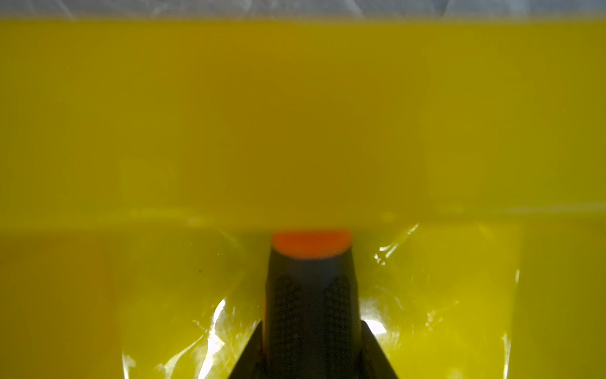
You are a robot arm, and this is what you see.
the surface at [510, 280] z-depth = 0.097 m
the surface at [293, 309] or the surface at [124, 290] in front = the surface at [293, 309]
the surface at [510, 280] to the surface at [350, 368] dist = 0.079 m
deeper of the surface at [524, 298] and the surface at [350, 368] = the surface at [524, 298]
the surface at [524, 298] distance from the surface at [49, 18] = 0.198 m
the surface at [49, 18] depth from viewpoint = 0.088 m
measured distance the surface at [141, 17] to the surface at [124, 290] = 0.093 m
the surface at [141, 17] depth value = 0.089 m
